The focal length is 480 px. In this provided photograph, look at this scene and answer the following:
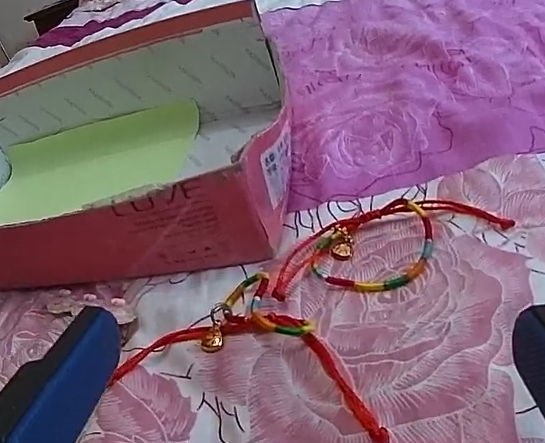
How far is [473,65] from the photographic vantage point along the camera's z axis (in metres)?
0.30

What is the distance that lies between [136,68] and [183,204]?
17.5 cm

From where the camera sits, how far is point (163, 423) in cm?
16.4

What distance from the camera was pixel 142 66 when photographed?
0.33 meters

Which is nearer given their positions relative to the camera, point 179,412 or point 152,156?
point 179,412

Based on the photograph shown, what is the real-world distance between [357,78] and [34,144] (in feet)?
0.91

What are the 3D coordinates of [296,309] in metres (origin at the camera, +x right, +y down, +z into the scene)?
(0.009, 0.036, 0.192)

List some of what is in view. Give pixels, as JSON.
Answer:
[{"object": "red cord bracelets", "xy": [291, 328]}]

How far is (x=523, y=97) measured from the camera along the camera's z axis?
0.25 metres

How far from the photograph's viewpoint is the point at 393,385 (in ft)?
0.49

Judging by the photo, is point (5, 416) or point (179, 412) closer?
point (5, 416)

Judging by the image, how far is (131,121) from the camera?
358mm

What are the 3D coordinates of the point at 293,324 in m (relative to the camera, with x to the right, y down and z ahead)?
(0.008, 0.040, 0.181)

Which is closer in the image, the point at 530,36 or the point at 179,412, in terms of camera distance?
the point at 179,412

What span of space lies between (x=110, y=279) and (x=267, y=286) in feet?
0.29

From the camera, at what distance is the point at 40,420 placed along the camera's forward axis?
7.3cm

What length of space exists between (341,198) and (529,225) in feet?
0.31

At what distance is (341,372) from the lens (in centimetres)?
15.9
